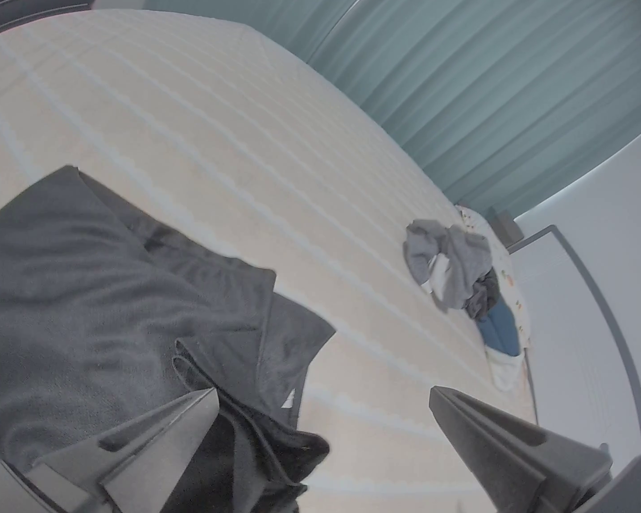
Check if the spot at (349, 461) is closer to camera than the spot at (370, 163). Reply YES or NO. YES
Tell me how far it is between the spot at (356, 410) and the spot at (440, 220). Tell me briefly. Somewhere around 79.2 cm.
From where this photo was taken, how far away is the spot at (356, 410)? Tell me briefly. 20.5 cm, roughly.
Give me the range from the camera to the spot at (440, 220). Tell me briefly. The depth is 81.1 cm.
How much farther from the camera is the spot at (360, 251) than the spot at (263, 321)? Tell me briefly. 16.8 cm behind.
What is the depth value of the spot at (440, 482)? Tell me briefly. Approximately 20.8 cm.
